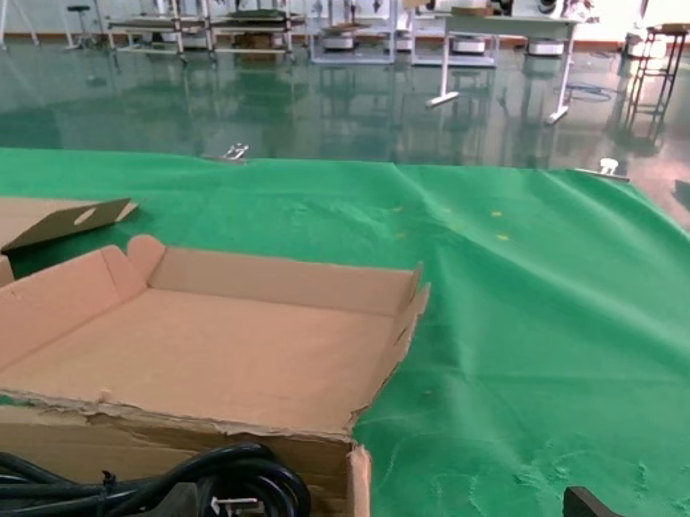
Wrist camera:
> What is the distance between the camera and the plug @ x=239, y=505? Use a full sentence.
The camera depth at the plug @ x=239, y=505 is 0.248 meters.
> For this image, determine the depth of the winged lid @ x=202, y=343. Use a full sentence.
The camera depth at the winged lid @ x=202, y=343 is 0.363 meters.
> Now find how far the winged lid @ x=202, y=343 is from the plug @ x=239, y=505. Use a full sentence.
Measured point to point, the plug @ x=239, y=505 and the winged lid @ x=202, y=343 are 0.138 meters apart.
> What's the distance to the surface at x=515, y=314 from the camera position? Use a full sentence.
From the lens, the surface at x=515, y=314 is about 0.416 meters away.
